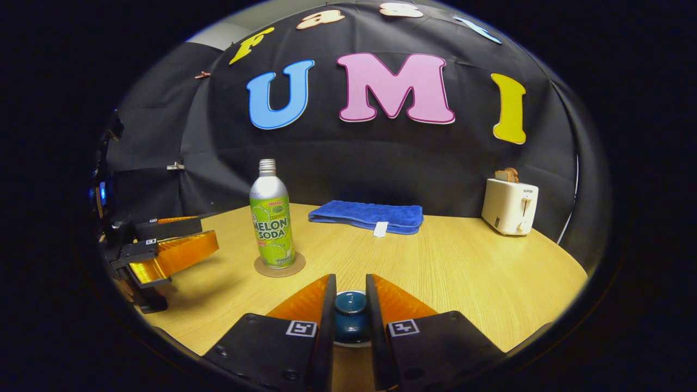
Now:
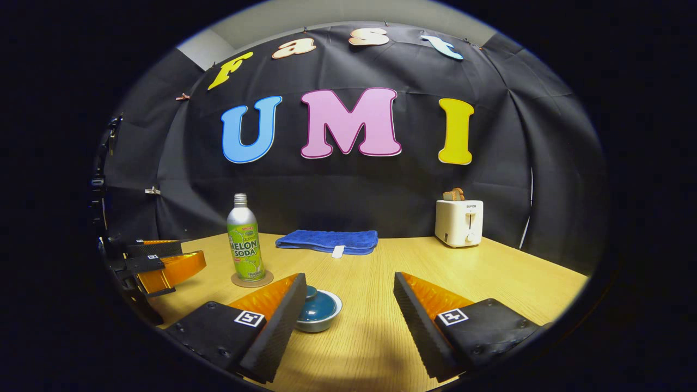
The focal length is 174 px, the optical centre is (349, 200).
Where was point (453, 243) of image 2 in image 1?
[505, 229]
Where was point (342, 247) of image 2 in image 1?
[385, 224]
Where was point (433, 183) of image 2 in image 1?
[485, 160]
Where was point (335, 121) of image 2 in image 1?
[378, 84]
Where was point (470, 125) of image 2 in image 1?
[523, 104]
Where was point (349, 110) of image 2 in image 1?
[394, 73]
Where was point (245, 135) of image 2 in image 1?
[275, 101]
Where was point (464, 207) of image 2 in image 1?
[521, 191]
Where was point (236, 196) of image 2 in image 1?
[262, 162]
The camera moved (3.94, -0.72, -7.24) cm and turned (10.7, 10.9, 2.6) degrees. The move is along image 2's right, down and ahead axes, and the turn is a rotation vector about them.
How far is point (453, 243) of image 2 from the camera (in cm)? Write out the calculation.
Same point in image 1: (505, 229)
Lens distortion: too large to triangulate
Estimated depth ≈ 48.9 cm
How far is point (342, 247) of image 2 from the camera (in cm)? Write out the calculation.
Same point in image 1: (385, 224)
Lens distortion: too large to triangulate
Estimated depth ≈ 56.2 cm
